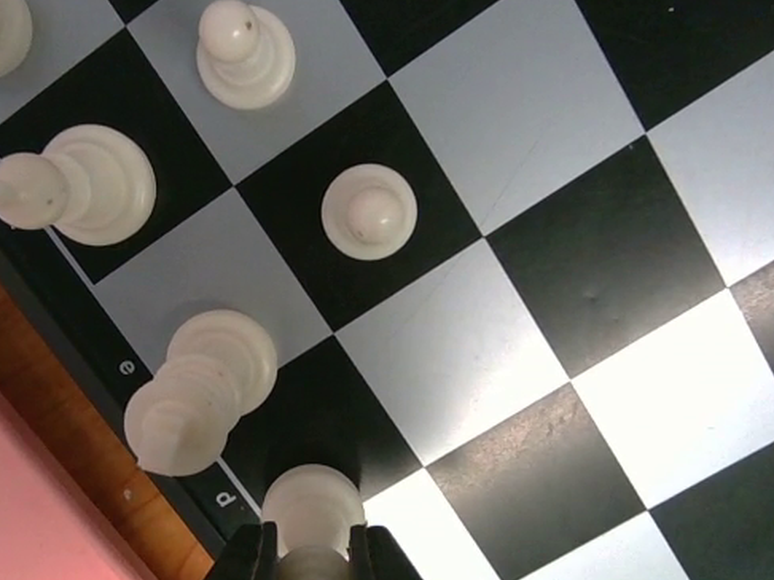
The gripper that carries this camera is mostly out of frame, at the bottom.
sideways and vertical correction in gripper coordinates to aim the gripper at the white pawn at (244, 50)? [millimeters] Move the gripper 10 mm left and 71 mm up.
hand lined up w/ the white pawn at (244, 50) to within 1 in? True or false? False.
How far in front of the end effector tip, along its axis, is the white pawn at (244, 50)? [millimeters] 19 mm in the pointing direction.
